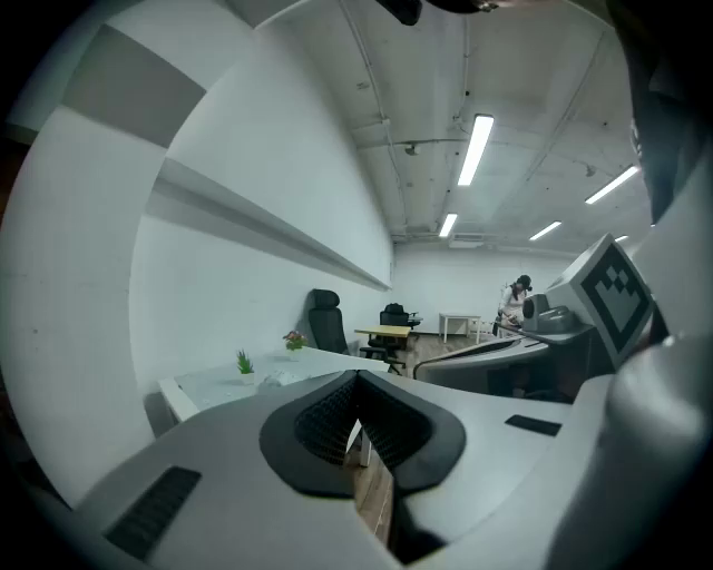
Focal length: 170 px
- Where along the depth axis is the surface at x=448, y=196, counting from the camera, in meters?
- 3.046 m
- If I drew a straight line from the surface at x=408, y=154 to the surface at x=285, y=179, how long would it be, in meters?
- 1.745 m
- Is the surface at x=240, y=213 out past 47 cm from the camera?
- yes
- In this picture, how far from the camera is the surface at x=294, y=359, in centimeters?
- 77.8 cm
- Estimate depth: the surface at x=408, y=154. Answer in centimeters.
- 171.9 cm
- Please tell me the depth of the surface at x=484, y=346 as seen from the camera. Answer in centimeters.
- 13.6 cm
